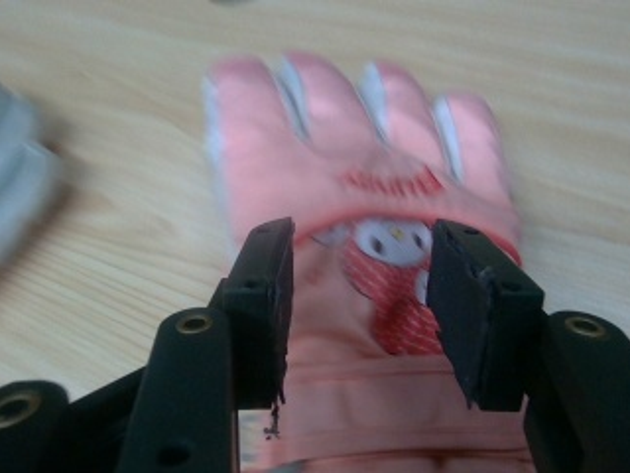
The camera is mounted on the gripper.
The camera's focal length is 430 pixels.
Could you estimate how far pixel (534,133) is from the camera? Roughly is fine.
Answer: approximately 18 centimeters
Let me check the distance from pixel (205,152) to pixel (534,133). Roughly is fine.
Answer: approximately 15 centimeters
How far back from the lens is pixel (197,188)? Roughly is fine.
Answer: approximately 19 centimeters
